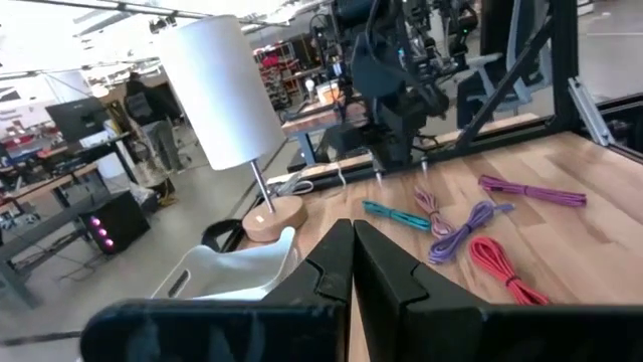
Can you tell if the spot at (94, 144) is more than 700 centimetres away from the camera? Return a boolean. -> False
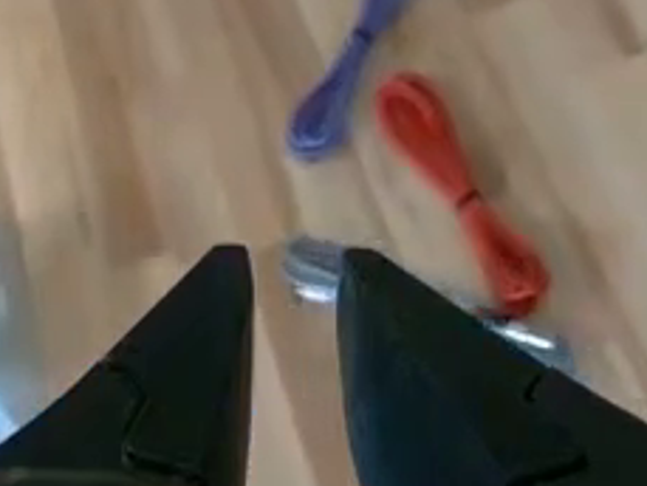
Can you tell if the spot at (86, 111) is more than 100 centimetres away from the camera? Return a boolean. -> False
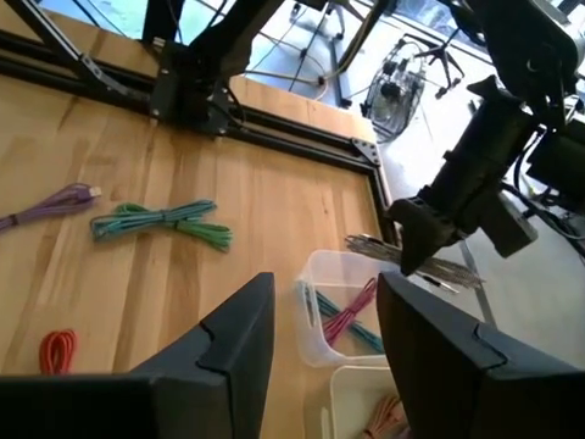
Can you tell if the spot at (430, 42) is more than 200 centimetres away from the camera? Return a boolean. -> True
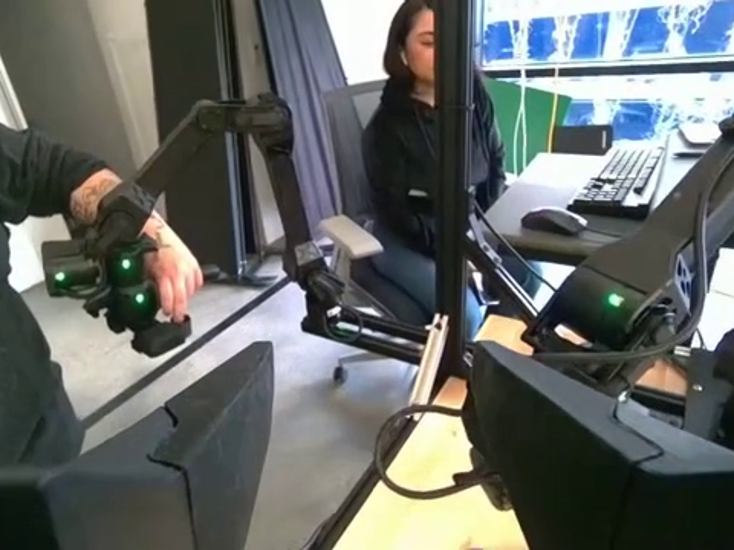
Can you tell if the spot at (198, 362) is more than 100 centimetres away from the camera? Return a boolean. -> True
